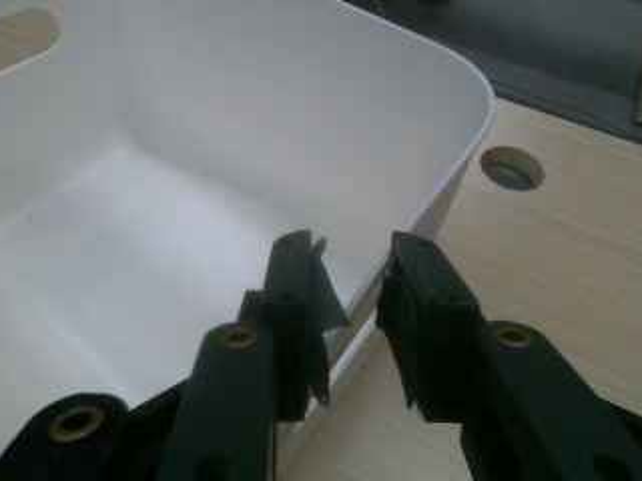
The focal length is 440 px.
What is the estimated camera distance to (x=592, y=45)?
1.619 metres

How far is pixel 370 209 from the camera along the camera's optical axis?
0.815ft

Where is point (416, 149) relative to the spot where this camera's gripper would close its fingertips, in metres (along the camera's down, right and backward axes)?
(-0.051, 0.040, -0.103)

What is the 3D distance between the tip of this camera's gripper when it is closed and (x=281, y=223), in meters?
0.172

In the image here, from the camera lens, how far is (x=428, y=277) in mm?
82

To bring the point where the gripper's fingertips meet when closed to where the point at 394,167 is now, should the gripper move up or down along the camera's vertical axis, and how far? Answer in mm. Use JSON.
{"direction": "up", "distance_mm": 45}

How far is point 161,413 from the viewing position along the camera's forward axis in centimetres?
6.3

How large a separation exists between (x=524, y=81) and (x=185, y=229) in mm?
1526

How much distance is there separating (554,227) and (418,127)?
0.522 ft

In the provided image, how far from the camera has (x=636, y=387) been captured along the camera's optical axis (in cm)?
24.3

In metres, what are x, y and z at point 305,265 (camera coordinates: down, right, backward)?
(0.005, -0.003, -0.087)

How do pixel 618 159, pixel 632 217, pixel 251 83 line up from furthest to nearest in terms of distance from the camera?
pixel 618 159, pixel 632 217, pixel 251 83

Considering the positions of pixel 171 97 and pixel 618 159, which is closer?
pixel 171 97

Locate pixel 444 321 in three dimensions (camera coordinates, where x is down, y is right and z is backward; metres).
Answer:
(0.014, 0.021, -0.074)

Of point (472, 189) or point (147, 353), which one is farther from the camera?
point (472, 189)

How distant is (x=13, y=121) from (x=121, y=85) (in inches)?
2.83

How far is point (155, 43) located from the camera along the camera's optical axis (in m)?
0.279

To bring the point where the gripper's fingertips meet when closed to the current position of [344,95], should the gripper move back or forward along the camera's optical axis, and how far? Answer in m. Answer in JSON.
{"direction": "forward", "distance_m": 0.114}

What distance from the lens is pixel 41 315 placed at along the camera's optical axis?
0.242 metres

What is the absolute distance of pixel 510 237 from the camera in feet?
0.985

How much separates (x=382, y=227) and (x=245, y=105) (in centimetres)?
11.2

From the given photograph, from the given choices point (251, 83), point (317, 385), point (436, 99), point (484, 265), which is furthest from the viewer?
point (484, 265)

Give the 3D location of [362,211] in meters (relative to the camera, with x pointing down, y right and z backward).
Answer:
(-0.017, 0.024, -0.252)

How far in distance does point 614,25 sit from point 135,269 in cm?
209.3

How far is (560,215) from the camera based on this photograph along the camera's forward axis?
12.36 inches

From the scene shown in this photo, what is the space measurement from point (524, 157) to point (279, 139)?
0.208 m

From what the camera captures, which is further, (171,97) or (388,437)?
(171,97)
